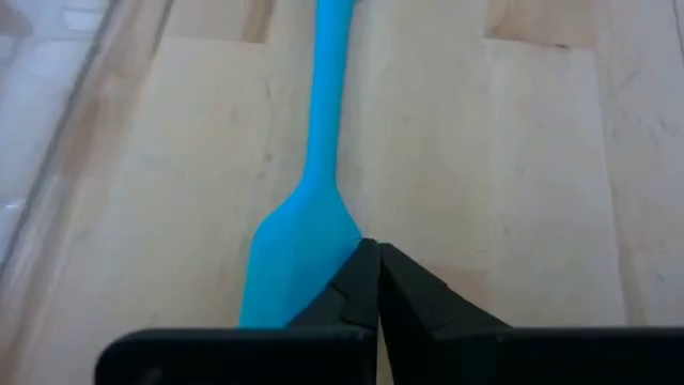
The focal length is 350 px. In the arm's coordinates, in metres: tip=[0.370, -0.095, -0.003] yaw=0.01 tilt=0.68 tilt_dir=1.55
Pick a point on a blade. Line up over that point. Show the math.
Blade: pixel (294, 257)
Spot straight below the gripper: (376, 256)
Offset right in the image ≈ -0.025 m
Offset up in the image ≈ -0.002 m
Image right, in the arm's axes = (cos(yaw), sin(yaw)) = (cos(0.01), sin(0.01)) = (1.000, 0.010)
Image up, in the arm's axes = (-sin(yaw), cos(yaw)) = (-0.010, 1.000)
Move = offset right × image right + offset up × image up = -0.025 × (1.000, 0.010) + (-0.002) × (-0.010, 1.000) = (-0.025, -0.002) m
Goal = tip + move = (0.370, -0.095) + (-0.025, -0.002) = (0.345, -0.097) m
Distance to move = √((-0.025)² + (-0.002)²) = 0.025 m
Lined up already (within 0.02 m)? 0.025 ≥ 0.02, so no
